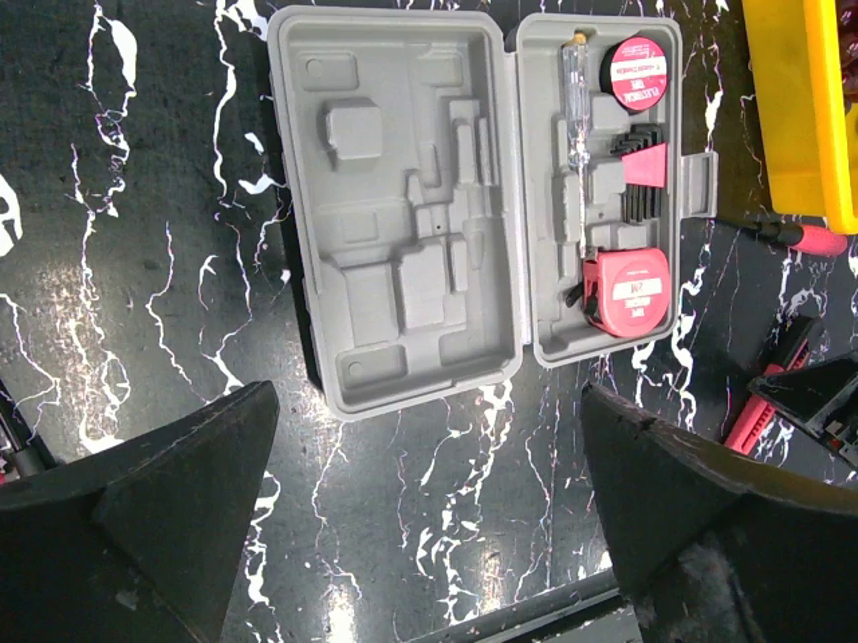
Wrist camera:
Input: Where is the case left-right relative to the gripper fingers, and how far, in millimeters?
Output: right: 2
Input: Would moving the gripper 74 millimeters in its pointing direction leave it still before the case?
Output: yes
